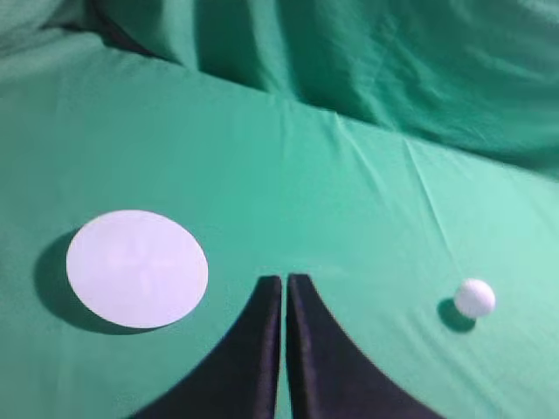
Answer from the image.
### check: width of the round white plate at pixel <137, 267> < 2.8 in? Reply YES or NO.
NO

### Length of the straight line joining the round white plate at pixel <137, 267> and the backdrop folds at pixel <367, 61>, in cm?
around 50.6 cm

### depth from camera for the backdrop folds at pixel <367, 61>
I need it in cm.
around 69.9 cm

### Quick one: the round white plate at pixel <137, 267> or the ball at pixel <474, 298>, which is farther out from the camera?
the ball

